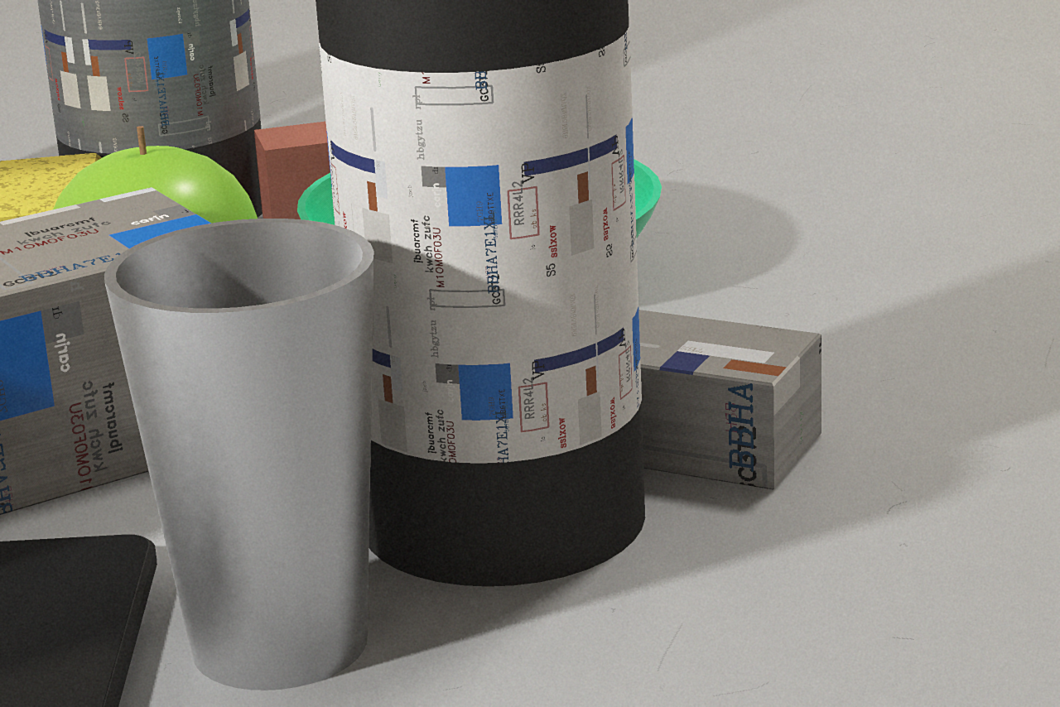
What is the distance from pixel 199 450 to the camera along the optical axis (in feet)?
1.891

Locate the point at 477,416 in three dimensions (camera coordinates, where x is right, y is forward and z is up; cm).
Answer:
(-1.5, 63.6, -1.8)

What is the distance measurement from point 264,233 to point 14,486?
0.153 metres

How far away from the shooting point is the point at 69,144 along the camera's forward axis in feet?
3.115

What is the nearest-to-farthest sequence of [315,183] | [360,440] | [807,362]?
1. [360,440]
2. [807,362]
3. [315,183]

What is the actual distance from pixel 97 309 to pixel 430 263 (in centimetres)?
14.3

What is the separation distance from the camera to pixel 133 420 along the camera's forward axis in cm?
73.2

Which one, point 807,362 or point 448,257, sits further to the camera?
point 807,362

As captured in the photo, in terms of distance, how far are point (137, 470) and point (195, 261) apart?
0.143 meters

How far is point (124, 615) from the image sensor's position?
0.635m

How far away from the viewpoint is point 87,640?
0.623 m

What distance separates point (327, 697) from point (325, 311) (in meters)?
0.110

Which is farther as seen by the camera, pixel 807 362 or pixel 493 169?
pixel 807 362

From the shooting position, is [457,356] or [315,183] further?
[315,183]

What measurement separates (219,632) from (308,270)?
0.332 ft

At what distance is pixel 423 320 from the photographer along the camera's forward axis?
0.629m

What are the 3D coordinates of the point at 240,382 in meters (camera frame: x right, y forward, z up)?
(-0.073, 0.565, -0.007)

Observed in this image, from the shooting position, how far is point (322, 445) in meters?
0.582

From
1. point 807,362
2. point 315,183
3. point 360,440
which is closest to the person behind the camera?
point 360,440

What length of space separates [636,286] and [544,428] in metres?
0.053

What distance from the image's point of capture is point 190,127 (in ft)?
3.069

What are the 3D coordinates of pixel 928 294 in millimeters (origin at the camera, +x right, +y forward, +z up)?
(151, 853, 22)

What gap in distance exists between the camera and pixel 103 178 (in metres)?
0.809
